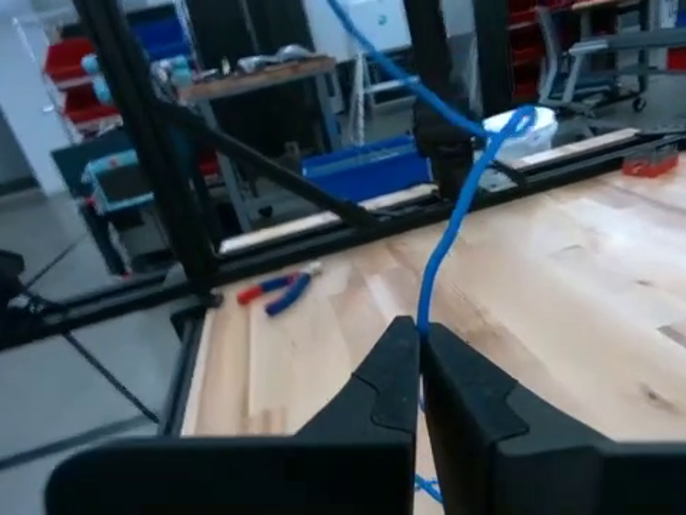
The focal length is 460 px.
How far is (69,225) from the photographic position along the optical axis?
4.47 metres

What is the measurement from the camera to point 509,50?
4127 millimetres

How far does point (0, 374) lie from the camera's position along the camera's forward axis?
221.8cm

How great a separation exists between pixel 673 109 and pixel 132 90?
405.6 centimetres

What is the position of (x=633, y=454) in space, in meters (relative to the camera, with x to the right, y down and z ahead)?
(0.022, 0.015, 0.034)

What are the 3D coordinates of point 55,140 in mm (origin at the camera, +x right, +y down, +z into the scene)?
(-2975, -1206, 4998)

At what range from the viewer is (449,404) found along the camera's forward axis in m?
0.08

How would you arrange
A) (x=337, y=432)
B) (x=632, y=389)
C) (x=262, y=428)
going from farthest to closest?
(x=262, y=428) → (x=632, y=389) → (x=337, y=432)

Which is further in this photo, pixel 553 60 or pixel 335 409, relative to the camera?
pixel 553 60

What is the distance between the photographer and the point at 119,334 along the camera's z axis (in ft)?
7.46

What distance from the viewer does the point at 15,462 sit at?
1.59 m

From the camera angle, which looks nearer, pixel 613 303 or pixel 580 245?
pixel 613 303

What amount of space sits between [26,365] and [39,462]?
0.83 meters

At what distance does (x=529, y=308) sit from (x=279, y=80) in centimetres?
200.1

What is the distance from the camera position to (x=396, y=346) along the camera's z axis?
8.8 cm

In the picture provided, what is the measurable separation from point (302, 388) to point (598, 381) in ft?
0.71

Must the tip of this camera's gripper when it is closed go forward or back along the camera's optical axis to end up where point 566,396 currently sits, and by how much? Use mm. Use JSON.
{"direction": "forward", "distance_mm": 182}

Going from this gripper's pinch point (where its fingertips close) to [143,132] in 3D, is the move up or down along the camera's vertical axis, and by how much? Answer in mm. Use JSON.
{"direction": "up", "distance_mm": 155}

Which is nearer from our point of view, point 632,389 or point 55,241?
point 632,389

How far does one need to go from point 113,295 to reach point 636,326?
23.35 inches

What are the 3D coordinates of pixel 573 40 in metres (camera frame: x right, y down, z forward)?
(1.831, -1.717, 3.529)

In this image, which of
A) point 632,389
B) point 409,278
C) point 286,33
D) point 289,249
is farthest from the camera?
point 286,33

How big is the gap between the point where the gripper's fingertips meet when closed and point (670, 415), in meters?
0.24

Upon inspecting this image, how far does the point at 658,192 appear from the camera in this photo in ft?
1.75

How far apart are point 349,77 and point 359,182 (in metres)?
3.02

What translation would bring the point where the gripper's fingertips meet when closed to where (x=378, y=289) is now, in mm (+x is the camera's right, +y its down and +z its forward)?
(19, 15, 383)

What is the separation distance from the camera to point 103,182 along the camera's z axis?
7.000 feet
